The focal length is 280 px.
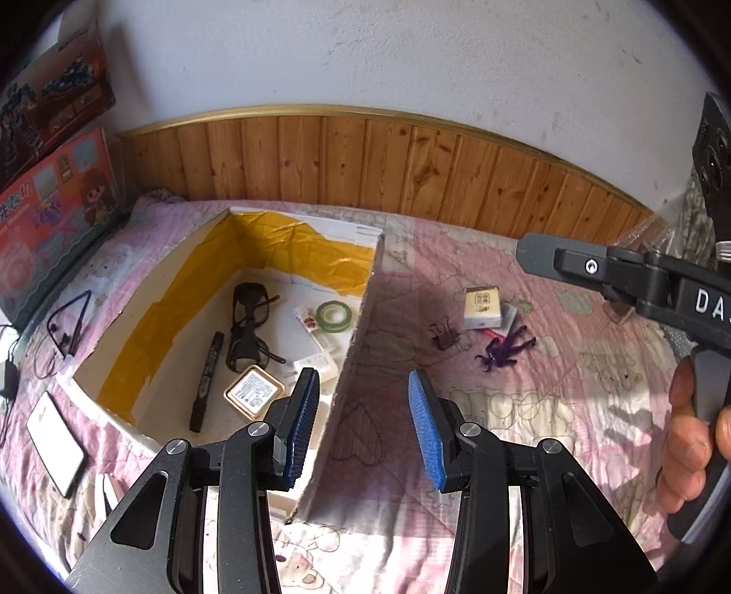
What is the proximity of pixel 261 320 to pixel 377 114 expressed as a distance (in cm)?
42.5

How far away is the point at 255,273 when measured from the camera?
16.20 inches

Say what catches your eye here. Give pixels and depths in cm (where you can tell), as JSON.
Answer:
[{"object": "white-and-gold small carton", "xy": [482, 305], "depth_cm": 37.4}, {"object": "gold-rimmed tin", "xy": [254, 392], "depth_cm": 23.8}, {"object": "pink cartoon-print quilt", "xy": [526, 411], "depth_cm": 28.9}, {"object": "wood-panelled wall", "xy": [366, 160], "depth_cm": 52.4}, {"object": "black cable", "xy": [69, 325]}, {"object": "white phone", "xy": [57, 441]}]

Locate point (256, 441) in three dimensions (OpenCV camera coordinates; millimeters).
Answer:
(-30, 40, 70)

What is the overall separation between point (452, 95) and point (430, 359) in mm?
479

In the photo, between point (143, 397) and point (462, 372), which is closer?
point (143, 397)

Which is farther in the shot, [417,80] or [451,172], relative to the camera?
[451,172]

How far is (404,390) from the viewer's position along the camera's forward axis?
0.31m

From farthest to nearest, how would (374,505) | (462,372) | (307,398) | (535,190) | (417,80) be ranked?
(535,190), (417,80), (462,372), (374,505), (307,398)

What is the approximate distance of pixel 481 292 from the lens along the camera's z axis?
0.39m

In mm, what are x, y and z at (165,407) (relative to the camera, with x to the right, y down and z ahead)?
(-227, 121, 250)

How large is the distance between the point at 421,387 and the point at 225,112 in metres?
0.65

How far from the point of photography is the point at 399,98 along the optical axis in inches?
16.93

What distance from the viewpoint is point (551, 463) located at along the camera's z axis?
0.06 m

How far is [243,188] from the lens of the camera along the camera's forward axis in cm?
58.1

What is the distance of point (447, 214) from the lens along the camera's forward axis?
587 millimetres

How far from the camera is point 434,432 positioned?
76 millimetres

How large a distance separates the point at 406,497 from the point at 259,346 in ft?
0.75
